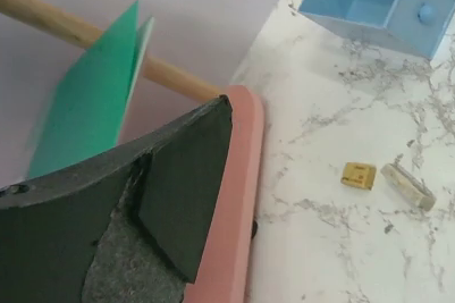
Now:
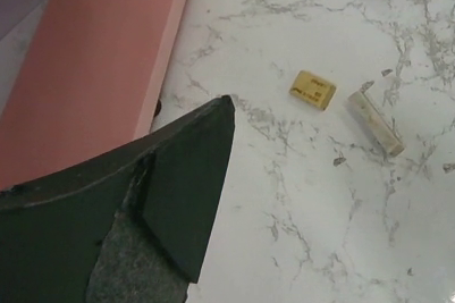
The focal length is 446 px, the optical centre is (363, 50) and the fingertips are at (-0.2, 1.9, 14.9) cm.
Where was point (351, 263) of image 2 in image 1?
out of view
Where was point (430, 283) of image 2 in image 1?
out of view
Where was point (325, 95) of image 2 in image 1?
[366, 176]
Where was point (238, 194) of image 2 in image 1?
[320, 281]
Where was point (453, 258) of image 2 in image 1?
out of view
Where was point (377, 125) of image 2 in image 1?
[404, 186]
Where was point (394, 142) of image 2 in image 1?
[419, 196]
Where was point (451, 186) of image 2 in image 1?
out of view
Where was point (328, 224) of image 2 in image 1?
[389, 286]
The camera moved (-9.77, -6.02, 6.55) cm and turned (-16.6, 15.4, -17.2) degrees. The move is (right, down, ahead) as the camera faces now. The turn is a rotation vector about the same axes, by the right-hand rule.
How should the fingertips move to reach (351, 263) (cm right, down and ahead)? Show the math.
Match in image 1: out of view, so can't triangulate
Estimated depth ≈ 31.4 cm
Right of the camera = (x − centre x) × depth / focal length = (351 − 363) × 31.4 / 446 = -0.8 cm
Down from the camera = (y − centre y) × depth / focal length = (263 − 50) × 31.4 / 446 = 15.0 cm
From the fingertips = (right, down, depth) − fingertips = (-0.8, 15.0, 31.4) − (-0.2, 1.9, 14.9) = (-0.6, 13.1, 16.5) cm
Is that point where the fingertips would close? no
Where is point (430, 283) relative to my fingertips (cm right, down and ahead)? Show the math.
Match in image 1: out of view, so can't triangulate
Estimated depth ≈ 29.4 cm
Right of the camera ≈ 4.5 cm
Down from the camera ≈ 15.5 cm
From the fingertips = (right, down, depth) − fingertips = (4.5, 15.5, 29.4) − (-0.2, 1.9, 14.9) = (4.7, 13.6, 14.5) cm
Is that point where the fingertips would close? no
